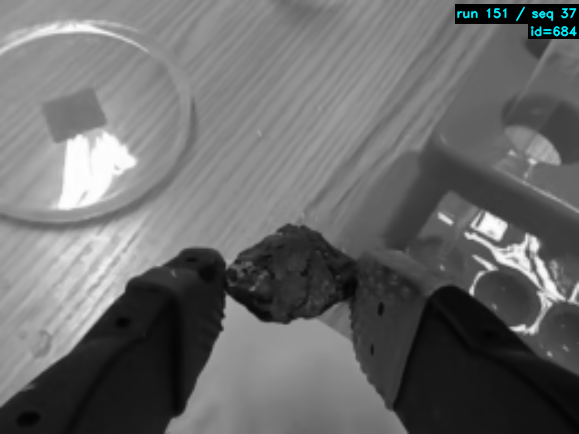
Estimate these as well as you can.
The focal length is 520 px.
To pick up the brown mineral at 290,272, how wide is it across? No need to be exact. The brown mineral at 290,272: about 27 millimeters.
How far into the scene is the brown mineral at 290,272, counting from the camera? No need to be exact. Estimated at 122 millimeters.
